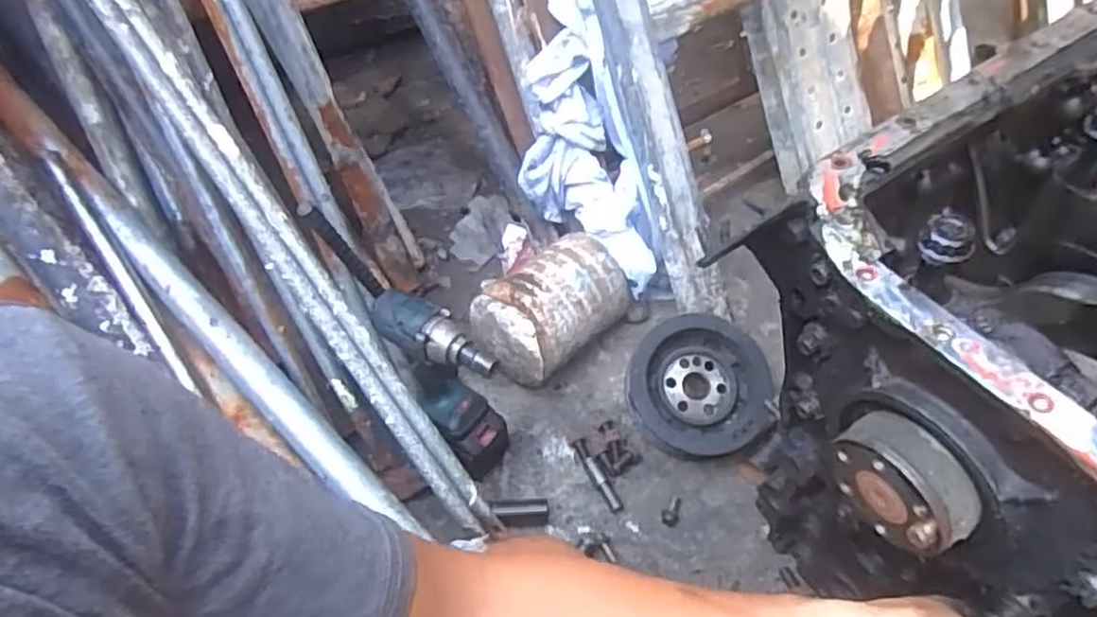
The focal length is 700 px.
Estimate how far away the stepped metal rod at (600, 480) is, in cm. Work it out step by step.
Opposite edges: (576, 438), (620, 512)
True span ~ 11.3 cm
Apparent span = sqrt((620 - 576)**2 + (512 - 438)**2) = 86 px
Depth = focal length * true span / apparent span = 700 * 11.3 / 86 = 92.0 cm
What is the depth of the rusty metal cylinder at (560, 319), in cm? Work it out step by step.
Opposite edges: (483, 350), (605, 248)
True span ~ 23.9 cm
Apparent span = sqrt((605 - 483)**2 + (350 - 248)**2) = 159 px
Depth = focal length * true span / apparent span = 700 * 23.9 / 159 = 105.2 cm
